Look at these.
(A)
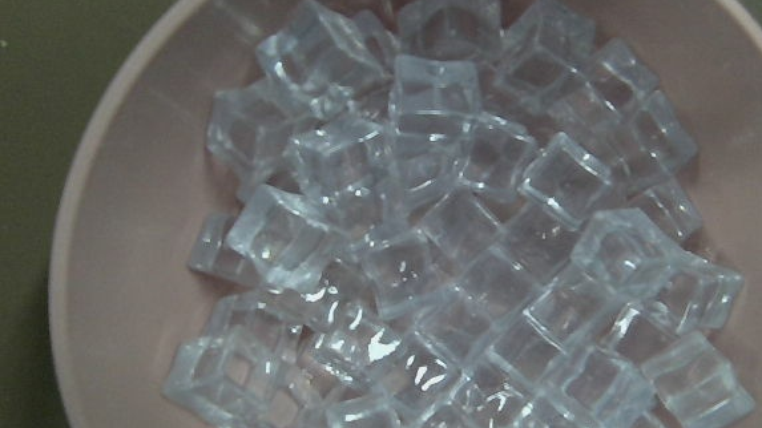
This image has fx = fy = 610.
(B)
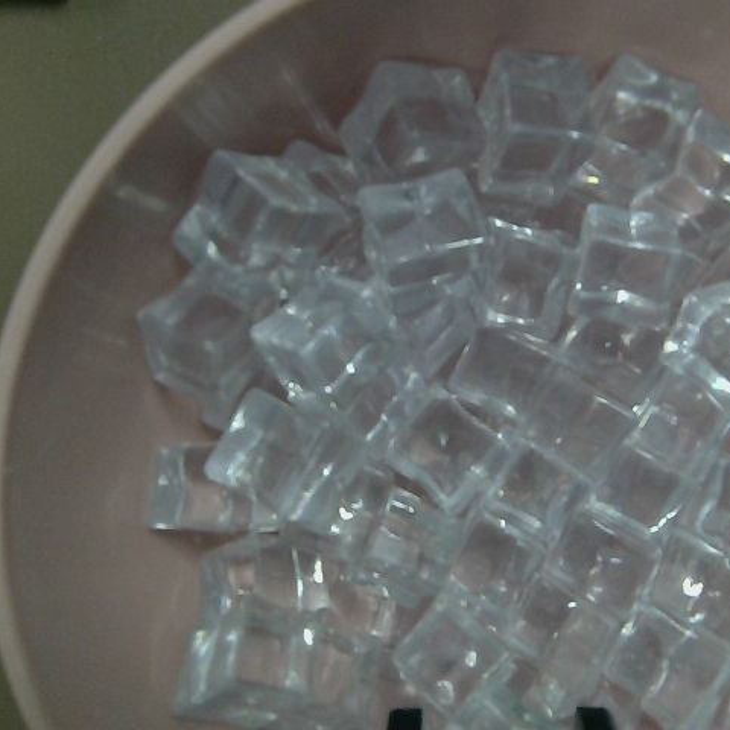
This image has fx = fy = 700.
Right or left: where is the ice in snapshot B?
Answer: Right
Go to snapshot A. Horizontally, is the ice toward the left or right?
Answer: Right
